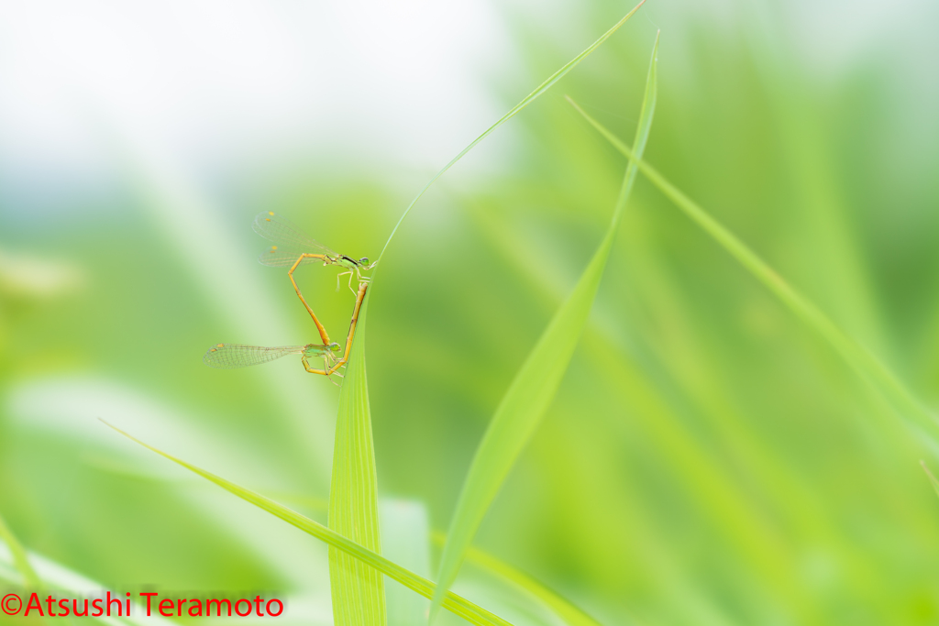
Question: From the camera, how far is the damselfly at (271, 354)?
Answer: 99 mm

